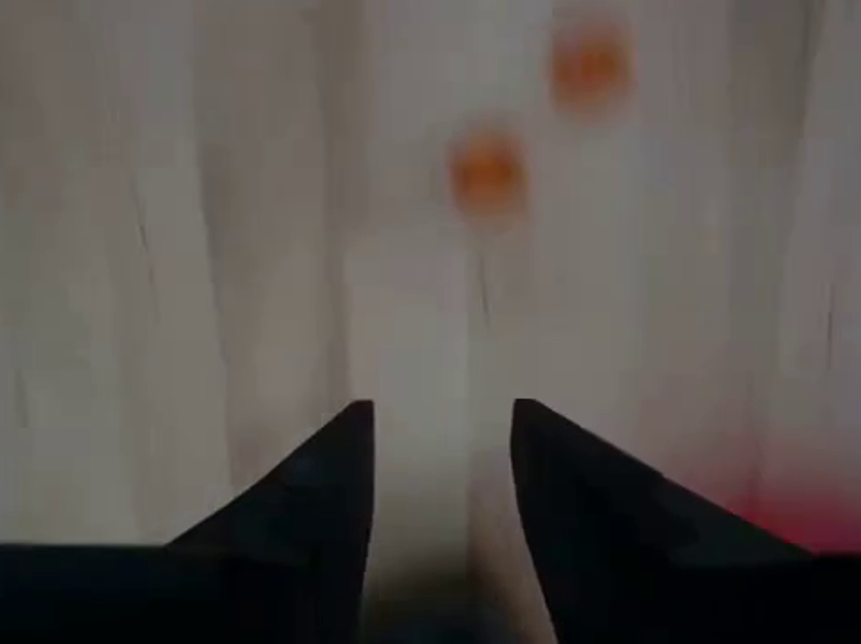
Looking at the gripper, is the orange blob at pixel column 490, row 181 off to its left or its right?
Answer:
right
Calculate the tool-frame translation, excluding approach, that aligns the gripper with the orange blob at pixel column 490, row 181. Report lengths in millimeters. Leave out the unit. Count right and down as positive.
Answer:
(23, -33)
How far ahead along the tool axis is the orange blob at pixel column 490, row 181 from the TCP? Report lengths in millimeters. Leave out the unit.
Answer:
92
